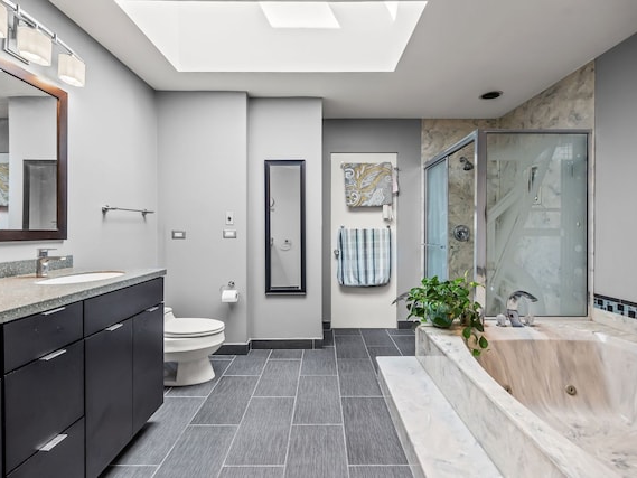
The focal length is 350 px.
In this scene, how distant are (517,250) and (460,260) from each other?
2.55 ft

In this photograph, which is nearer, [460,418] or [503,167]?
[460,418]

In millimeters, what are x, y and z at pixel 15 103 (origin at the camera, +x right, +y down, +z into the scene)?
(-1483, -662, 1663)

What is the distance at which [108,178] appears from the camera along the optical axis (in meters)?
2.41

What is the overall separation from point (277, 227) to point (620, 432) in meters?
2.64

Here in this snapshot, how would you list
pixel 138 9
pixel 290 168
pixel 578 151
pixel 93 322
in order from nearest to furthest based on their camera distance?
1. pixel 93 322
2. pixel 138 9
3. pixel 578 151
4. pixel 290 168

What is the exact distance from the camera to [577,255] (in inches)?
103

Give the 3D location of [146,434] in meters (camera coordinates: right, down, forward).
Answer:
(-0.95, 1.08, 1.89)

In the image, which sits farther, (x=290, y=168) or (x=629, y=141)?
(x=290, y=168)

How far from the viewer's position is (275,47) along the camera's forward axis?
107 inches

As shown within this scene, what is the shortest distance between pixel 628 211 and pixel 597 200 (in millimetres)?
268

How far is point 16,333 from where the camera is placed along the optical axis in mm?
1016

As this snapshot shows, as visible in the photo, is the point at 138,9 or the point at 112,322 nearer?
the point at 112,322

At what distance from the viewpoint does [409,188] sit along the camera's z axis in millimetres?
4007

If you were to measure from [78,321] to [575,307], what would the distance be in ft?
10.1

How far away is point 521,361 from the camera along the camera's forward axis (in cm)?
206

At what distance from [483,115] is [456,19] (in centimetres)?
210

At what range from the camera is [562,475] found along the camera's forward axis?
3.15 ft

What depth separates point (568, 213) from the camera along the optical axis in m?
2.62

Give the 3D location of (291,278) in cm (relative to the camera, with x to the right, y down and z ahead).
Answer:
(-26, 37, 330)

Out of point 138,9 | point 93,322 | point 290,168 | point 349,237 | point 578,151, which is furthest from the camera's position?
point 349,237

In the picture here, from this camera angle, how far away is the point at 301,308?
3.29m

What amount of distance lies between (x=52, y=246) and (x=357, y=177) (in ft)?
9.49
